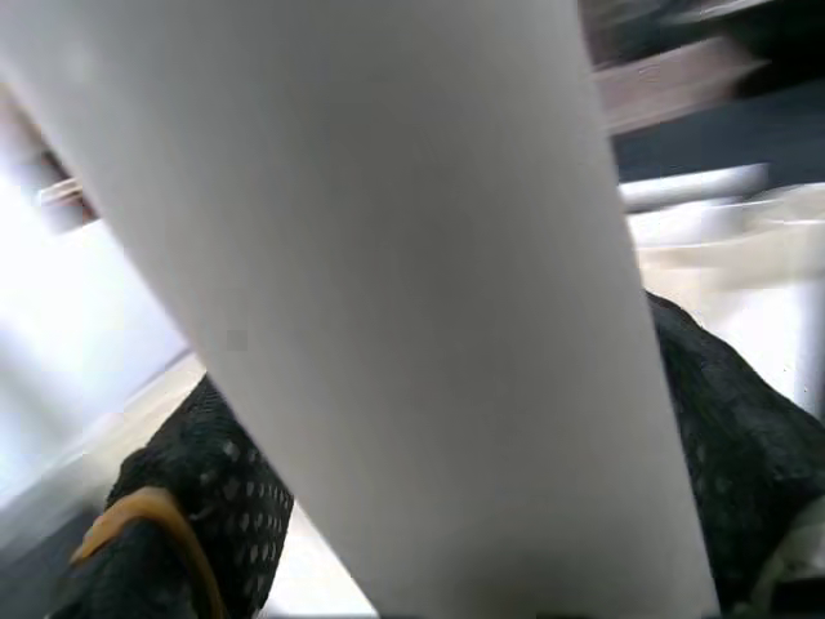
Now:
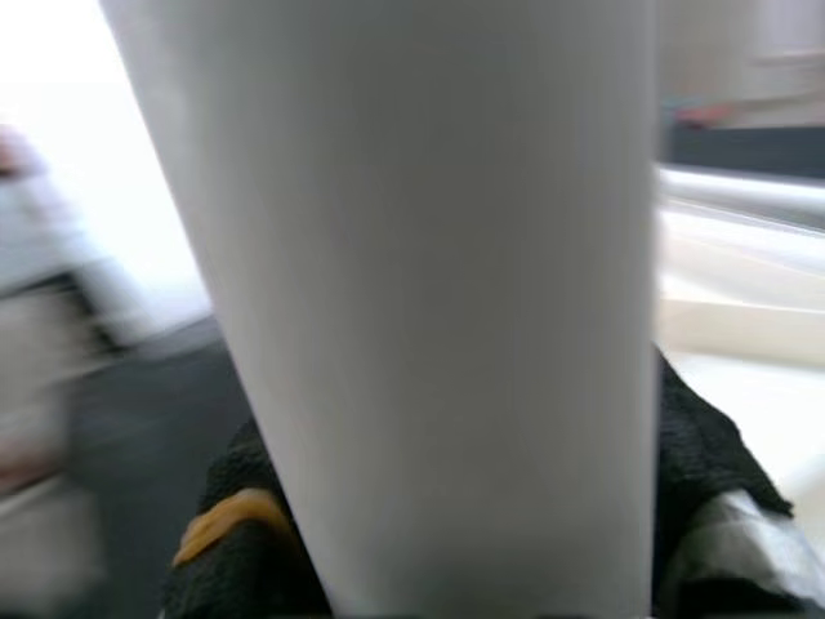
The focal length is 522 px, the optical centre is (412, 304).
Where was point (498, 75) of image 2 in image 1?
out of view
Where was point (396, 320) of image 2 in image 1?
out of view
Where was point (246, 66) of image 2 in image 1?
out of view
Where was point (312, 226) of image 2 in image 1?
out of view
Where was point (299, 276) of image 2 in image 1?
out of view
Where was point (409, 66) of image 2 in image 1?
out of view
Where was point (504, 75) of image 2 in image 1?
out of view
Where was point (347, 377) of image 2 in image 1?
out of view
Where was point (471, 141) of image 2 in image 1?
out of view
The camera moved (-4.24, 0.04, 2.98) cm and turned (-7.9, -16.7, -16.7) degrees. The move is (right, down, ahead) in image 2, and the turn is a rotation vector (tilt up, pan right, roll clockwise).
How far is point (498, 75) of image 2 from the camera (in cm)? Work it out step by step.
Same point in image 1: out of view, so can't triangulate
Estimated depth: about 4.4 cm
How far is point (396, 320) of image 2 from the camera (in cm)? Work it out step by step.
Same point in image 1: out of view, so can't triangulate
Estimated depth: about 5.2 cm
